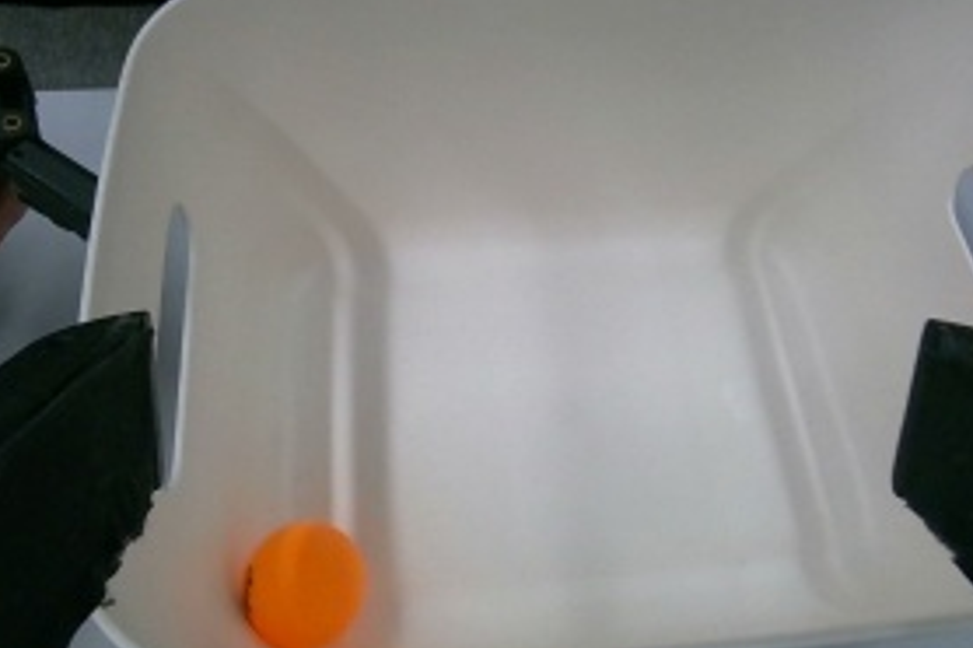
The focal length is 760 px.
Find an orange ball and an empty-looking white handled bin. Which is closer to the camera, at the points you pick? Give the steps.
Orange ball: at (306, 572), depth ≈ 24.7 cm
Empty-looking white handled bin: at (530, 236), depth ≈ 33.5 cm
Comparison: 24.7 < 33.5
Closer: orange ball
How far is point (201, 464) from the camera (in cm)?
22.5
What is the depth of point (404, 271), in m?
0.333
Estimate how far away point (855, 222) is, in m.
0.299
